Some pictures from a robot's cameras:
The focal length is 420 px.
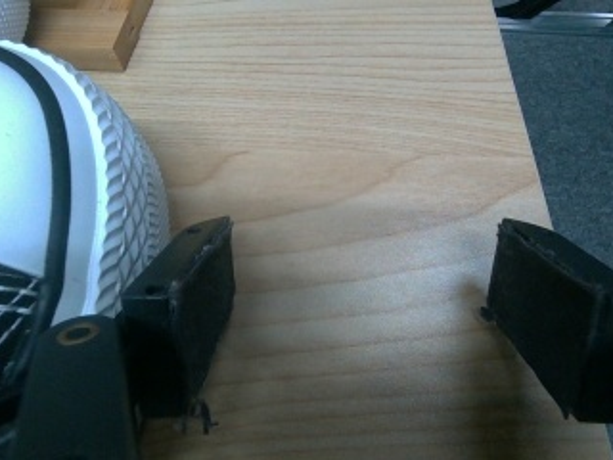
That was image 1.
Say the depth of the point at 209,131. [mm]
About 138 millimetres
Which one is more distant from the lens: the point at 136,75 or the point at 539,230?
The point at 136,75
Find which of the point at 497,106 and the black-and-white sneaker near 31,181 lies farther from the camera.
The point at 497,106
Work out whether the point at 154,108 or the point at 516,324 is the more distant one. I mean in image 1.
The point at 154,108
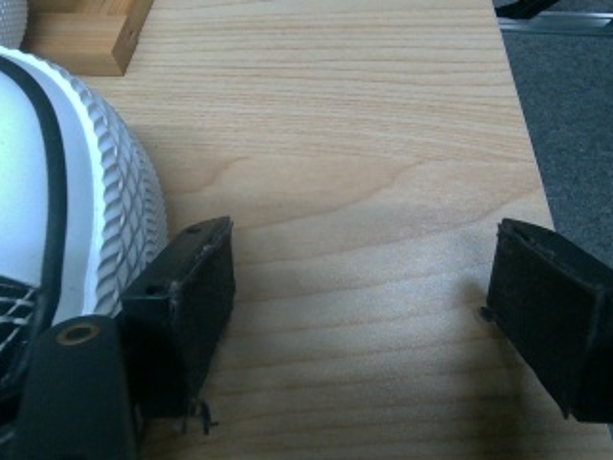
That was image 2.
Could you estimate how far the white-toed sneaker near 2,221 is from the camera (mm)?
About 75 millimetres
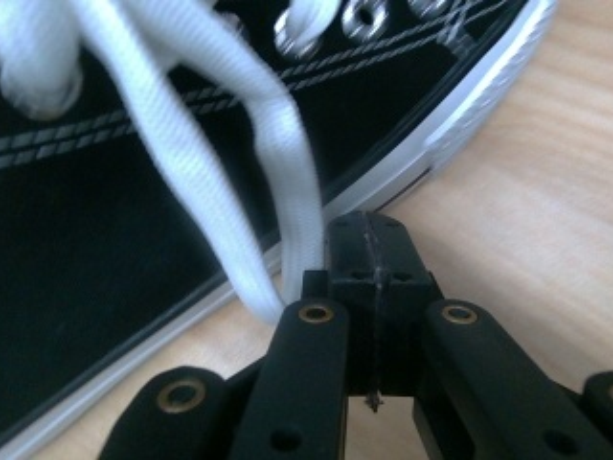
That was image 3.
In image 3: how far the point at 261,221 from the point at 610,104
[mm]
About 119 millimetres
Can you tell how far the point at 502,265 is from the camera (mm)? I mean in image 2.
About 87 millimetres
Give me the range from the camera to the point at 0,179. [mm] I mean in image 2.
About 77 millimetres
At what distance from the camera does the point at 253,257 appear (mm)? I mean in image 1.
About 116 millimetres
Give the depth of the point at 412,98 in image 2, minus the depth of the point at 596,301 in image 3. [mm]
24 millimetres
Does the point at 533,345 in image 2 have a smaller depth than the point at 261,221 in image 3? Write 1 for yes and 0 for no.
1
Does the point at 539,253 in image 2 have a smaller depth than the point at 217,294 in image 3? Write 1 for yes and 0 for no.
1
